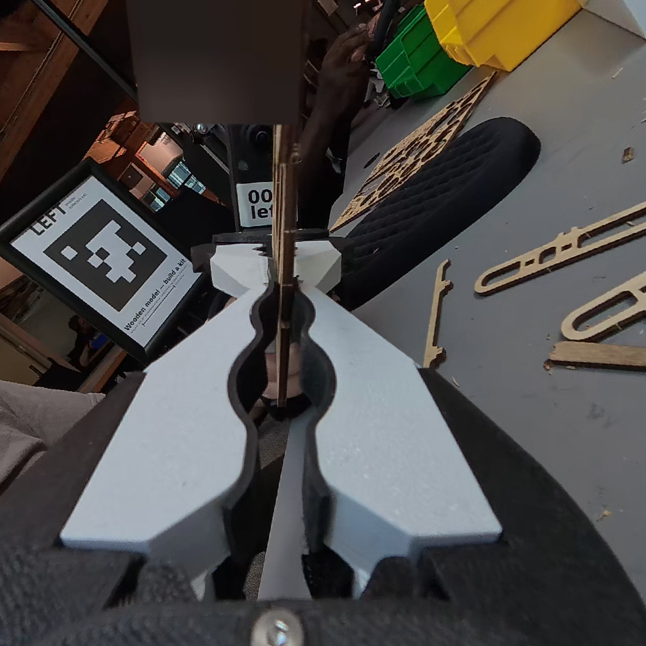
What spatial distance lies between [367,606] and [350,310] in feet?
0.97

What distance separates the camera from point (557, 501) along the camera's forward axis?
0.237 ft

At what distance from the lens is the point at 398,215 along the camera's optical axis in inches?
13.95

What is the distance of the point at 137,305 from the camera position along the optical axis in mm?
774

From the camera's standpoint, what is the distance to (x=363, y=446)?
3.11 inches

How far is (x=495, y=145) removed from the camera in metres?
0.31

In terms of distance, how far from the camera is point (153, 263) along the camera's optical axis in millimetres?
816

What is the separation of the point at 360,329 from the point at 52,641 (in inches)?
3.14

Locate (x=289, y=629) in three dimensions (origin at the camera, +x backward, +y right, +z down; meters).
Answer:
(-0.052, -0.004, 0.035)

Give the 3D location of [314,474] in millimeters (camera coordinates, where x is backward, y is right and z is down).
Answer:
(-73, -2, 24)

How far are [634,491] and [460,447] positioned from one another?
2.85 inches

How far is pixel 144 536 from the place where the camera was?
62mm

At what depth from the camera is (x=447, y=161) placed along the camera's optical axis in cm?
35.5

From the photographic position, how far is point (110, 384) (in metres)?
2.73

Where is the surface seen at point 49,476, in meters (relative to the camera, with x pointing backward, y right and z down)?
(-0.069, -0.044, 0.025)
